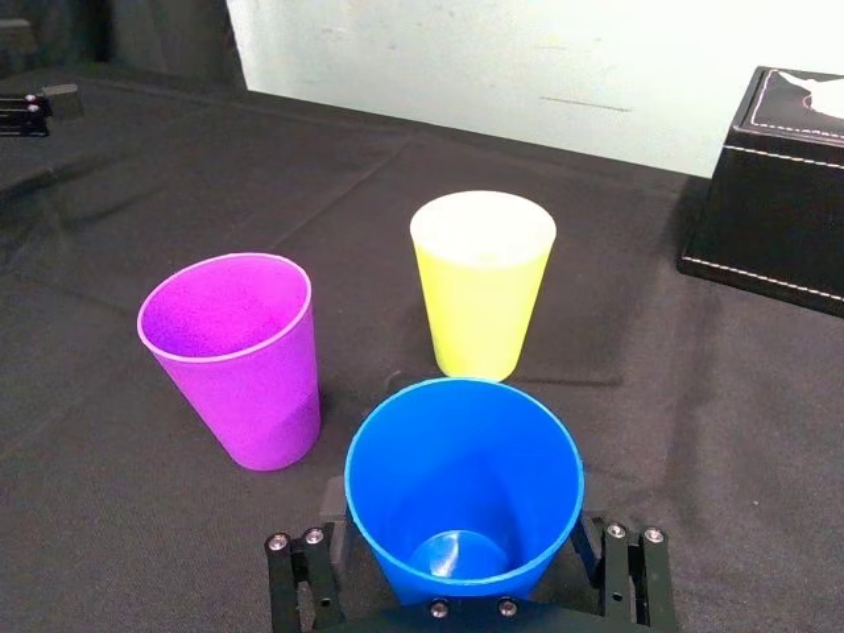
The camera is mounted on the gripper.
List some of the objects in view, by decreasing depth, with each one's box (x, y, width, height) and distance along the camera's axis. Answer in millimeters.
1. black leather tissue box: [678, 67, 166, 249]; 290 mm
2. yellow plastic cup: [410, 191, 147, 190]; 265 mm
3. purple plastic cup: [137, 253, 183, 218]; 236 mm

